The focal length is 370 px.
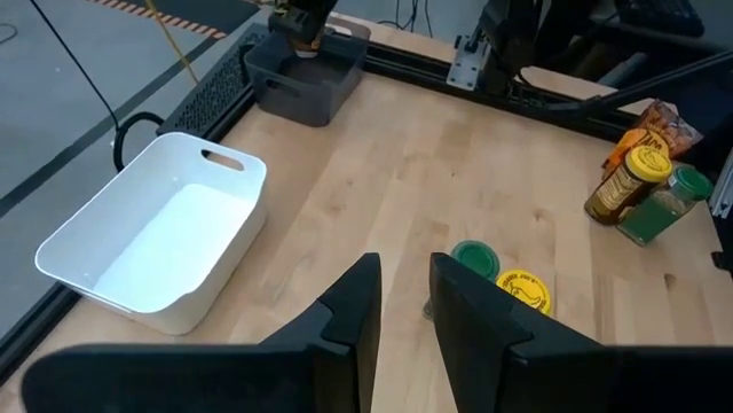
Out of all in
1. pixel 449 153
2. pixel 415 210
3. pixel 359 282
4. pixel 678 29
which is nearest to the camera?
pixel 359 282

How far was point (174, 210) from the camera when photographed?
455 mm

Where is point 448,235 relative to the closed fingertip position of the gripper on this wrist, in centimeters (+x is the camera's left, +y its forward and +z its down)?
(-9.2, 37.0, 1.4)

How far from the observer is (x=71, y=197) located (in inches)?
56.41

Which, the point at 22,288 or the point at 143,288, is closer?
the point at 143,288

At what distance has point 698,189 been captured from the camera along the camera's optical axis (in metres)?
0.426

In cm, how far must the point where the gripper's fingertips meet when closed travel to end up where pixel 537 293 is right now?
25.5

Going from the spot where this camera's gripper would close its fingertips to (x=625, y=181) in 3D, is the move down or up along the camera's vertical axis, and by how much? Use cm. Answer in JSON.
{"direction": "up", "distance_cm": 5.5}

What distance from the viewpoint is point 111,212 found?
382 mm

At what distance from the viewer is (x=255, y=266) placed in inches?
16.70

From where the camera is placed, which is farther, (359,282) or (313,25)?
(313,25)

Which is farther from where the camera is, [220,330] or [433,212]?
[433,212]

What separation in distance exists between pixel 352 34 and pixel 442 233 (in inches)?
15.51

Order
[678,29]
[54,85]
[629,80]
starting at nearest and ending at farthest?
[678,29], [629,80], [54,85]

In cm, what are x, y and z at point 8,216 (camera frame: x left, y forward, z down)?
(133.6, 136.1, 2.2)

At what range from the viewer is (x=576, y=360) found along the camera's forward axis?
0.133ft

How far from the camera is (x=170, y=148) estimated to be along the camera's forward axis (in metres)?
0.430

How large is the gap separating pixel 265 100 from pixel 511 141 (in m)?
0.400

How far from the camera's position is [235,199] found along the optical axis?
18.60 inches

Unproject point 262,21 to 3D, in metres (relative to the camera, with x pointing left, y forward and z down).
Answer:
(0.687, 2.377, -1.218)

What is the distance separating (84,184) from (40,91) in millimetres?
737

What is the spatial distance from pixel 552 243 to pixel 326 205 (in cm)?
30.2

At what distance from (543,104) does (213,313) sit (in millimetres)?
609

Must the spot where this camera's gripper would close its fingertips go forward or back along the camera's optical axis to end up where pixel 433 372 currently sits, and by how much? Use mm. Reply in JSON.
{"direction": "forward", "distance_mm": 264}

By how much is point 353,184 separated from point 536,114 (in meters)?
0.364

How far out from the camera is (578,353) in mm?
41

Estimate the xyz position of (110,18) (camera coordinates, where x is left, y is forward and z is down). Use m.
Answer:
(1.592, 2.256, -1.176)
